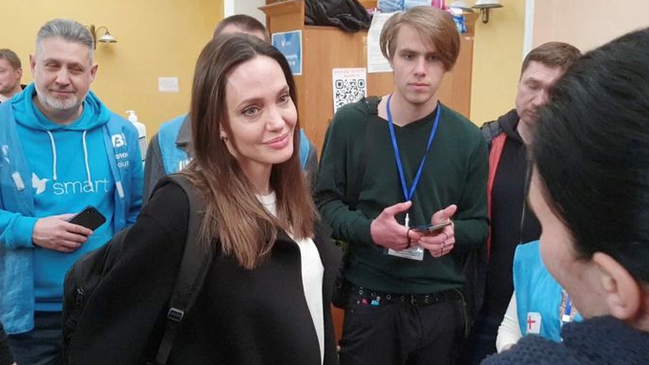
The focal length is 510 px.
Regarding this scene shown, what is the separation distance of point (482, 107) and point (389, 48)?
11.3 feet

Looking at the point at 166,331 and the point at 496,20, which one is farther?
the point at 496,20

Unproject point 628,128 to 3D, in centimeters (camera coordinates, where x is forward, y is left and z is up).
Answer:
(48, -28, 5)

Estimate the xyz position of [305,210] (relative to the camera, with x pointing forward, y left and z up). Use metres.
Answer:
(1.52, 0.06, -0.08)

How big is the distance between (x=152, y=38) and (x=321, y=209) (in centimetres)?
648

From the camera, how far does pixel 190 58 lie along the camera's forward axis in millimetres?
8005

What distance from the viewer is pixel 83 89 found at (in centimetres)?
212

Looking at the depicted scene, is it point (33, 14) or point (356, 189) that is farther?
point (33, 14)

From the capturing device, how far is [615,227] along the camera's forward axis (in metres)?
0.51

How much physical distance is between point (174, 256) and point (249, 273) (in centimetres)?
18

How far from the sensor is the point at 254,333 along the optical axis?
124 cm

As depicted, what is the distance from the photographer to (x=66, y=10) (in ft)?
22.2

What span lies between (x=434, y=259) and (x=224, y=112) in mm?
1027

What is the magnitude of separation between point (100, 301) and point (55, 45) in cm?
139

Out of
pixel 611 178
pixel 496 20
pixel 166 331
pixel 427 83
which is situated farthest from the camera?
pixel 496 20

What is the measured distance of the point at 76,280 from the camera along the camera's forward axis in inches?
51.2

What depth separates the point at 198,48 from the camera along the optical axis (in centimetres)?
809

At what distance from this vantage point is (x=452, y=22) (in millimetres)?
2019

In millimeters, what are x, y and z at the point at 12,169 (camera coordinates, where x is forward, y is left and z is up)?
(1921, 1174, 49)

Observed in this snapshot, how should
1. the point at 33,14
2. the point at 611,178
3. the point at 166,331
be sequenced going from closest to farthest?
1. the point at 611,178
2. the point at 166,331
3. the point at 33,14

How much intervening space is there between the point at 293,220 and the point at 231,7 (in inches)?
215

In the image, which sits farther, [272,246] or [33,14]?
[33,14]

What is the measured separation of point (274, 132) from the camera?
53.0 inches
